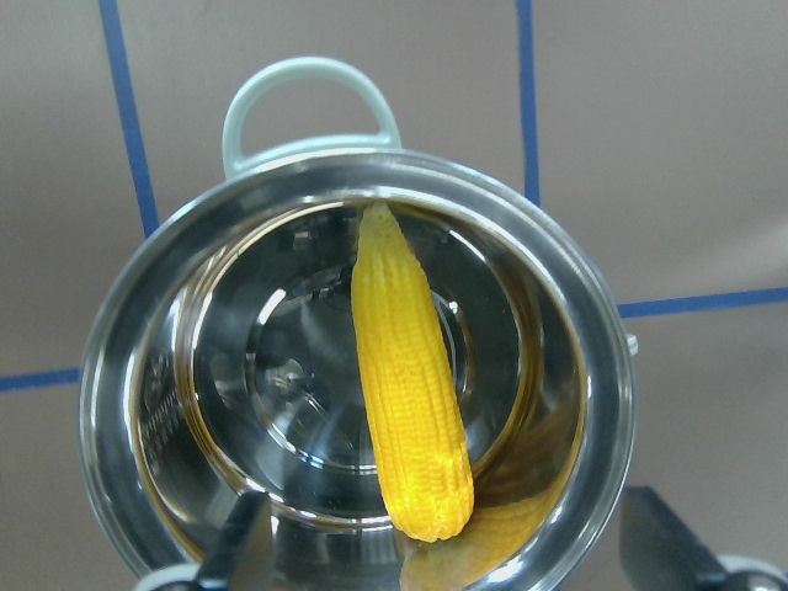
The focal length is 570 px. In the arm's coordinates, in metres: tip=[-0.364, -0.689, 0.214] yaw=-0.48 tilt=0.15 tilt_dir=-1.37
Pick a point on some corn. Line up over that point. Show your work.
Corn: pixel (420, 448)
Spot straight below the gripper: (400, 364)
Error right in the picture ≈ 0.010 m
Error up in the picture ≈ -0.042 m
Picture right, in the arm's axes = (cos(yaw), sin(yaw)) = (cos(-0.48), sin(-0.48)) = (0.887, -0.462)
Picture up, in the arm's axes = (-sin(yaw), cos(yaw)) = (0.462, 0.887)
Move = error right × picture right + error up × picture up = 0.010 × (0.887, -0.462) + (-0.042) × (0.462, 0.887) = (-0.011, -0.042) m
Target = tip + move = (-0.364, -0.689) + (-0.011, -0.042) = (-0.375, -0.731) m
Distance to move = √((-0.011)² + (-0.042)²) = 0.043 m
Lined up already (within 0.02 m)? 0.043 ≥ 0.02, so no
